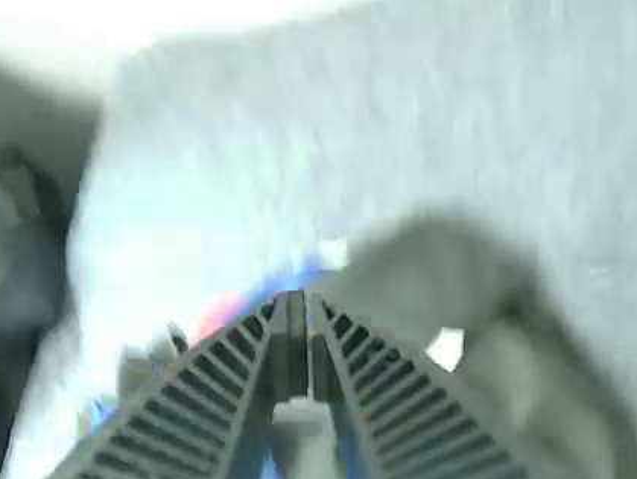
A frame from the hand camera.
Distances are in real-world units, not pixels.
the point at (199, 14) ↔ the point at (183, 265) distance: 20cm
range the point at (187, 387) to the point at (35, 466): 42cm
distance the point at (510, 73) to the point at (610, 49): 6cm
